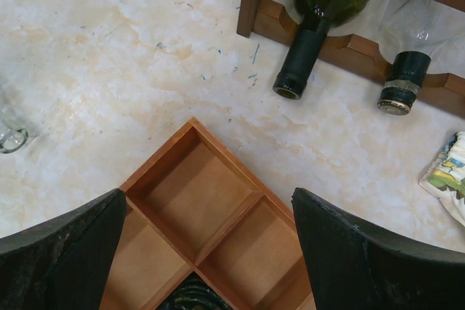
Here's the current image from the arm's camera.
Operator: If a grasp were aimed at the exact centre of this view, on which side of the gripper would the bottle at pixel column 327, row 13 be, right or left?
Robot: right
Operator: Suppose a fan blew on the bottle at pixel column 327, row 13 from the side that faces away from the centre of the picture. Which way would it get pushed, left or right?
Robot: left
